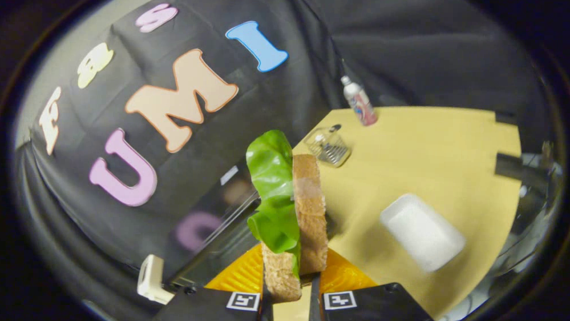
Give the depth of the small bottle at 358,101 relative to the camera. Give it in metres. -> Approx. 0.520 metres.
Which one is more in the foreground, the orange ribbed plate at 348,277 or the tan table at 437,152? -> The orange ribbed plate.
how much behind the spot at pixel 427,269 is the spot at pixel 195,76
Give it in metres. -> Approx. 0.396 metres.
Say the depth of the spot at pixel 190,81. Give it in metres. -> Approx. 0.564 metres.
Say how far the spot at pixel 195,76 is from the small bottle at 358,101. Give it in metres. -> Approx. 0.575 metres.
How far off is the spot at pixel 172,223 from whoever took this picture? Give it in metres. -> Approx. 0.627 metres.
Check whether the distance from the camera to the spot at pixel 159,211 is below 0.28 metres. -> No.
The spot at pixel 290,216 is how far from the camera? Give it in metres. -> Approx. 0.098 metres.
